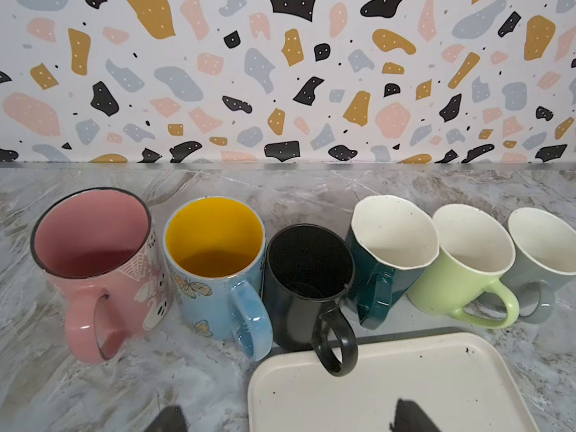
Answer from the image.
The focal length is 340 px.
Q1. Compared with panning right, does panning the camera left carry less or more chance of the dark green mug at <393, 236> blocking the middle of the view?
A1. Less

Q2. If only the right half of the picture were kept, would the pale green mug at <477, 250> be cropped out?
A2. No

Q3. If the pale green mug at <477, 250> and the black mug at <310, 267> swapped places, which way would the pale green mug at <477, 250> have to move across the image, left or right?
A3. Left

